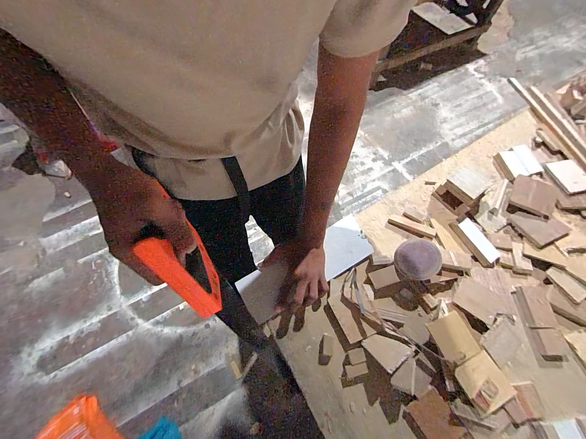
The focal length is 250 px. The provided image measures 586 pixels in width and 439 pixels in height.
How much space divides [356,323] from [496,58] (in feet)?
8.895

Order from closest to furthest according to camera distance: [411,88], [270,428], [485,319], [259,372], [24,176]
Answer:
[485,319]
[270,428]
[259,372]
[24,176]
[411,88]

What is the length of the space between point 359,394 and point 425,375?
0.384ft

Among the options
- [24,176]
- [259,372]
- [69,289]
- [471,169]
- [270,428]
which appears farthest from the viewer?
[24,176]

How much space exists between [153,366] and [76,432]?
319mm

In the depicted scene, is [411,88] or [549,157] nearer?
[549,157]

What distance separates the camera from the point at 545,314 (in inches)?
17.96

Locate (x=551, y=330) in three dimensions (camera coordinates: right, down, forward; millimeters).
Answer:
(466, 200, 445)

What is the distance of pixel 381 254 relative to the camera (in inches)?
20.69

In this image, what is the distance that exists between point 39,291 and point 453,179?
5.936ft

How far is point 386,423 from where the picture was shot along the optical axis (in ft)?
1.334

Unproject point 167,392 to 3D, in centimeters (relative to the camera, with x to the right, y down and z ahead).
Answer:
(-54.1, 74.3, 106.0)

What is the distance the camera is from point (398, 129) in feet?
5.796

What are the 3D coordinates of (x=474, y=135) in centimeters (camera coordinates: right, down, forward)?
(119.8, -55.2, 162.6)

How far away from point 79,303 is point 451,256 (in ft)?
5.240

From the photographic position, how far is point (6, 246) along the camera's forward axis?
51.98 inches

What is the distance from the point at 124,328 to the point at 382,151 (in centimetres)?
177.8

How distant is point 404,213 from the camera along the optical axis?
0.569 meters

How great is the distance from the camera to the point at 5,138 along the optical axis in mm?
1614

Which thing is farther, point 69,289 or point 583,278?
point 69,289

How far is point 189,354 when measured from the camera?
1.133 meters

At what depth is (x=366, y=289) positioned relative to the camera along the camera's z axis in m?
0.489

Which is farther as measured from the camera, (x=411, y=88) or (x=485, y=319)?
(x=411, y=88)
